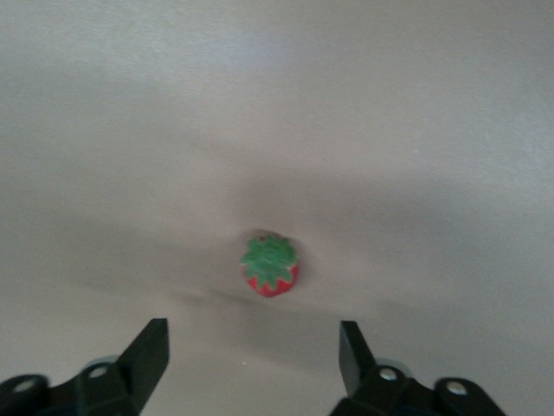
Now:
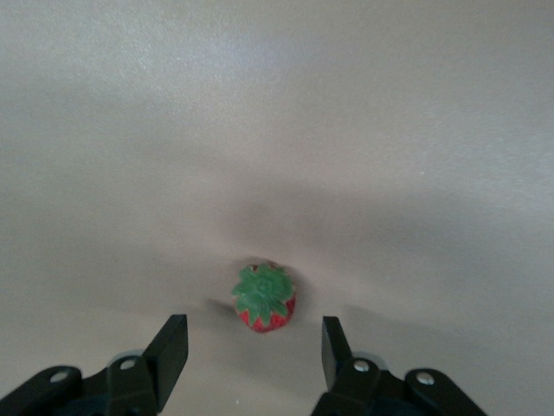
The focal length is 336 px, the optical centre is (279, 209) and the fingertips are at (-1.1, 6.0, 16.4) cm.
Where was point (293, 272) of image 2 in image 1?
[296, 243]
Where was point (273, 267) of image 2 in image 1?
[279, 238]
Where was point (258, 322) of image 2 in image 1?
[265, 287]
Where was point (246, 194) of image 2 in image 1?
[251, 172]
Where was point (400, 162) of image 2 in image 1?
[396, 141]
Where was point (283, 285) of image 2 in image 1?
[288, 254]
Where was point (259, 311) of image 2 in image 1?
[266, 277]
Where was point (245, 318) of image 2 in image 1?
[252, 283]
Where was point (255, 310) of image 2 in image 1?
[262, 276]
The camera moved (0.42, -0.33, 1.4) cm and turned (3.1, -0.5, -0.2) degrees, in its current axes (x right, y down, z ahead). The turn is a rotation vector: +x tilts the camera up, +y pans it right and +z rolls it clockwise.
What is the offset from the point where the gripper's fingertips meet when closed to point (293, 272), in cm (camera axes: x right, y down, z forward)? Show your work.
Match in image 1: (296, 243)
Lens distortion: small
Without the rotation = (296, 243) rotated by (-3.1, 0.5, 0.2) degrees = (299, 262)
Shift in y = 262 - 272 = -10 px
Pixels from centre = 262 - 209 = 53 px
Depth = (focal length * move down - pixels from centre * move ahead) / shift = (336 * (-0.33) - 53 * 1.4) / (-10) = (-110.88 - 74.2) / (-10) = -185.08 / (-10) = 18.5 cm
Right of the camera = (x - centre x) * depth / focal length = (293 - 279) * 18.5 / 336 = 0.8 cm
Down from the camera = (y - centre y) * depth / focal length = (272 - 209) * 18.5 / 336 = 3.5 cm
Offset = (right, down, depth) - fingertips = (0.8, 3.5, 18.5) - (-1.1, 6.0, 16.4) = (1.9, -2.5, 2.1) cm
Would the fingertips close on that exact spot? no
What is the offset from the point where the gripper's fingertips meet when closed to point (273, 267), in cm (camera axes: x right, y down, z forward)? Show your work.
Match in image 1: (279, 238)
Lens distortion: small
Without the rotation = (279, 238) rotated by (-3.1, 0.5, 0.2) degrees = (282, 256)
Shift in y = 256 - 267 = -11 px
Pixels from centre = 256 - 209 = 47 px
Depth = (focal length * move down - pixels from centre * move ahead) / shift = (336 * (-0.33) - 47 * 1.4) / (-11) = (-110.88 - 65.8) / (-11) = -176.68 / (-11) = 16.1 cm
Right of the camera = (x - centre x) * depth / focal length = (273 - 279) * 16.1 / 336 = -0.3 cm
Down from the camera = (y - centre y) * depth / focal length = (267 - 209) * 16.1 / 336 = 2.8 cm
Offset = (right, down, depth) - fingertips = (-0.3, 2.8, 16.1) - (-1.1, 6.0, 16.4) = (0.8, -3.2, -0.3) cm
Would the fingertips close on that exact spot? no
